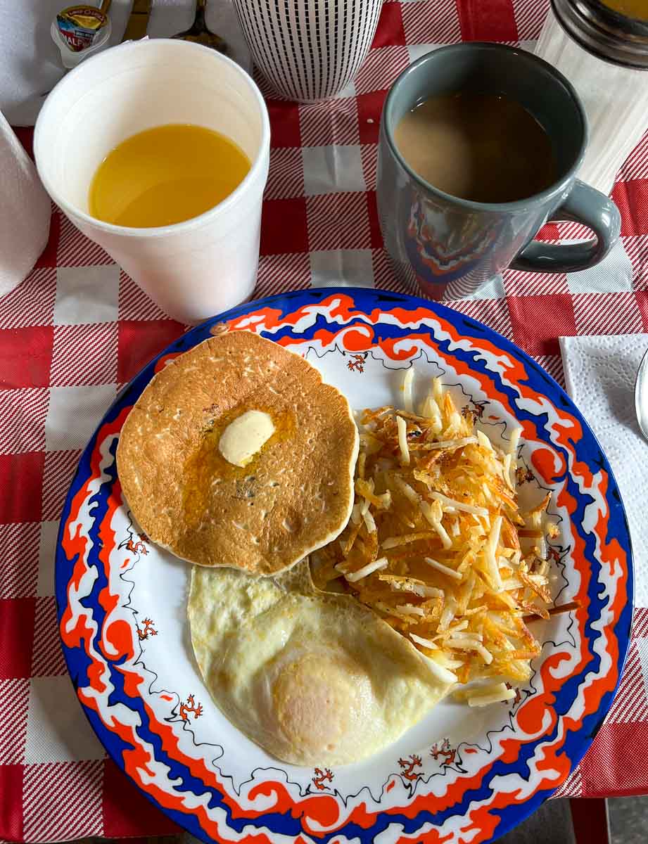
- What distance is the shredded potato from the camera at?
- 39.7 centimetres.
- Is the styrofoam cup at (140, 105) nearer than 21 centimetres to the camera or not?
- No.
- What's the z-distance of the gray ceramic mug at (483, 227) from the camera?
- 37.6 centimetres.
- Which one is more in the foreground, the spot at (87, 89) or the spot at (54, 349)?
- The spot at (87, 89).
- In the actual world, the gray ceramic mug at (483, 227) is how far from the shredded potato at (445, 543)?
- 12.6 centimetres.
